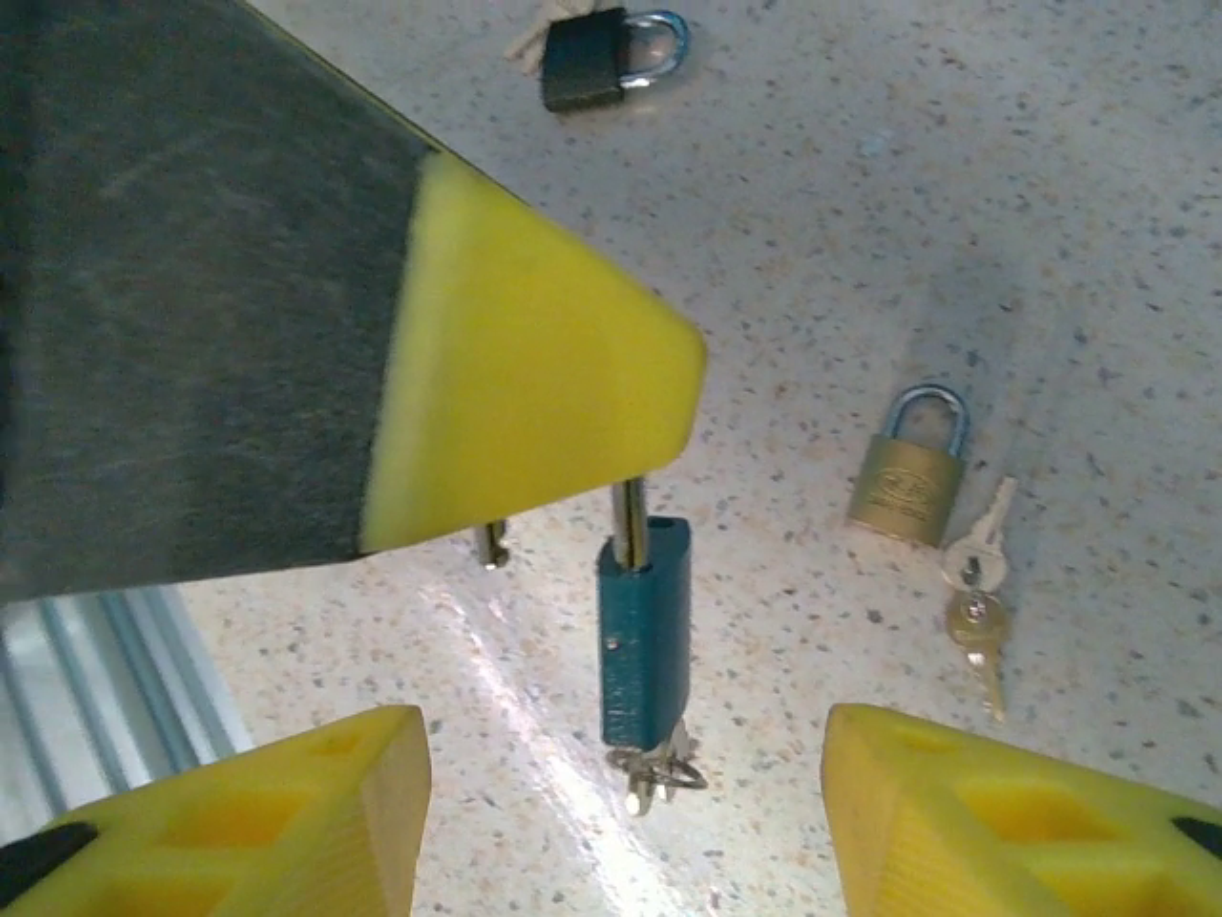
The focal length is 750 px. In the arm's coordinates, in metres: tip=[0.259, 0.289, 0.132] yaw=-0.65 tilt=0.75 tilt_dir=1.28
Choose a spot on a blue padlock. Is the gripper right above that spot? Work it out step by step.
Blue padlock: pixel (644, 631)
Going straight down, the gripper lands at: (629, 742)
Error right in the image ≈ 0.005 m
Error up in the image ≈ 0.014 m
Image right, in the arm's axes = (cos(yaw), sin(yaw)) = (cos(-0.65), sin(-0.65)) = (0.796, -0.605)
Image up, in the arm's axes = (-sin(yaw), cos(yaw)) = (0.605, 0.796)
Move = error right × image right + error up × image up = 0.005 × (0.796, -0.605) + 0.014 × (0.605, 0.796) = (0.012, 0.008) m
Goal = tip + move = (0.259, 0.289) + (0.012, 0.008) = (0.271, 0.297) m
Distance to move = √(0.012² + 0.008²) = 0.014 m
Lined up (within 0.02 m)? 0.014 < 0.02, so yes
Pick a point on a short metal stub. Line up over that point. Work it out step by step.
Short metal stub: pixel (493, 545)
Going straight down, the gripper lands at: (629, 742)
Error right in the image ≈ -0.012 m
Error up in the image ≈ 0.024 m
Image right, in the arm's axes = (cos(yaw), sin(yaw)) = (cos(-0.65), sin(-0.65)) = (0.796, -0.605)
Image up, in the arm's axes = (-sin(yaw), cos(yaw)) = (0.605, 0.796)
Move = error right × image right + error up × image up = -0.012 × (0.796, -0.605) + 0.024 × (0.605, 0.796) = (0.005, 0.026) m
Goal = tip + move = (0.259, 0.289) + (0.005, 0.026) = (0.264, 0.315) m
Distance to move = √(0.005² + 0.026²) = 0.026 m
Lined up to begin with (within 0.02 m)? 0.026 ≥ 0.02, so no
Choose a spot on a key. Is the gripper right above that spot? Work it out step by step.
Key: pixel (650, 774)
Going straight down, the gripper lands at: (629, 742)
Error right in the image ≈ -0.001 m
Error up in the image ≈ -0.006 m
Image right, in the arm's axes = (cos(yaw), sin(yaw)) = (cos(-0.65), sin(-0.65)) = (0.796, -0.605)
Image up, in the arm's axes = (-sin(yaw), cos(yaw)) = (0.605, 0.796)
Move = error right × image right + error up × image up = -0.001 × (0.796, -0.605) + (-0.006) × (0.605, 0.796) = (-0.004, -0.004) m
Goal = tip + move = (0.259, 0.289) + (-0.004, -0.004) = (0.255, 0.285) m
Distance to move = √((-0.004)² + (-0.004)²) = 0.006 m
Lined up (within 0.02 m)? 0.006 < 0.02, so yes
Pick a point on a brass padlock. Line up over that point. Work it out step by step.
Brass padlock: pixel (907, 469)
Going straight down, the gripper lands at: (629, 742)
Error right in the image ≈ 0.042 m
Error up in the image ≈ 0.055 m
Image right, in the arm's axes = (cos(yaw), sin(yaw)) = (cos(-0.65), sin(-0.65)) = (0.796, -0.605)
Image up, in the arm's axes = (-sin(yaw), cos(yaw)) = (0.605, 0.796)
Move = error right × image right + error up × image up = 0.042 × (0.796, -0.605) + 0.055 × (0.605, 0.796) = (0.067, 0.018) m
Goal = tip + move = (0.259, 0.289) + (0.067, 0.018) = (0.326, 0.307) m
Distance to move = √(0.067² + 0.018²) = 0.069 m
Lined up to begin with (within 0.02 m)? 0.069 ≥ 0.02, so no
